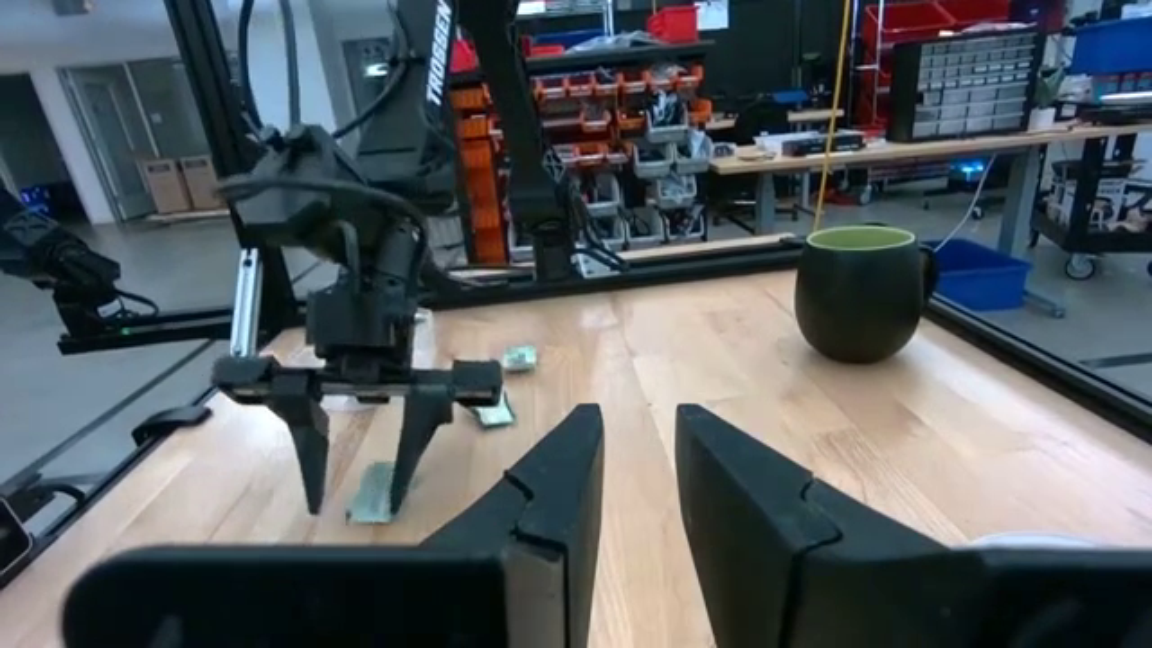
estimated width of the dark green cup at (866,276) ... 10 centimeters.
